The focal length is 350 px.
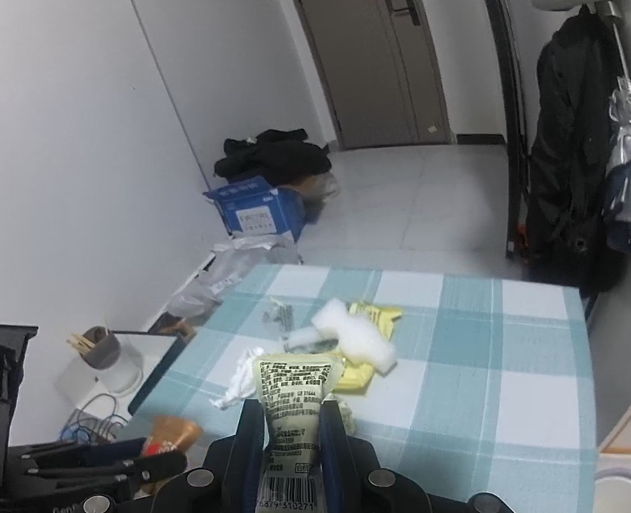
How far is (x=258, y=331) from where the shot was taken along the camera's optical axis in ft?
1.243

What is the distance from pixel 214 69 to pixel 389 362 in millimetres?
1553

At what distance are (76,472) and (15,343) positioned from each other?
2.96 inches

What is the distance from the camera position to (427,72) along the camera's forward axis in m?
1.985

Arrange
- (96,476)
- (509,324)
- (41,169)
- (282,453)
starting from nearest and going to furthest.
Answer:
(282,453)
(96,476)
(509,324)
(41,169)

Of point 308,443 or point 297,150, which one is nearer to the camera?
point 308,443

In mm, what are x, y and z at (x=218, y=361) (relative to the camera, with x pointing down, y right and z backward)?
(112, -105, -352)

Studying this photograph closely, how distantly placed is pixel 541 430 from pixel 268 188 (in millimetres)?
1204

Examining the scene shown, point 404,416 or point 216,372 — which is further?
point 216,372

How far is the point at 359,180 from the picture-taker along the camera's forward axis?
6.236 ft

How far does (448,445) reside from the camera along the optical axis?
21.6 centimetres

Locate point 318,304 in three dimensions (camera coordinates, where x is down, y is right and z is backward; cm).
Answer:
(5.5, 0.3, -39.2)

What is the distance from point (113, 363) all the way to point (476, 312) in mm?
789

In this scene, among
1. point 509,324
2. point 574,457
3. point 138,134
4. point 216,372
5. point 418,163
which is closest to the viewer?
point 574,457

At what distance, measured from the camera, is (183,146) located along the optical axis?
1221 millimetres

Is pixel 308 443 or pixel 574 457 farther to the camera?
pixel 574 457

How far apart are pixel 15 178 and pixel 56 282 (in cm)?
32.1

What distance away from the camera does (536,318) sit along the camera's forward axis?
29.0cm

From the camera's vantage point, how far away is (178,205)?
120.0cm

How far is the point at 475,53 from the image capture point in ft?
5.800

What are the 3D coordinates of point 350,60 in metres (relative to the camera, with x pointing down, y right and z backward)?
(-1.374, 0.256, -2.120)

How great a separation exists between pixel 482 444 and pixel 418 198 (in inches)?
56.49

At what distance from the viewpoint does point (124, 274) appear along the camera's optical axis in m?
0.980
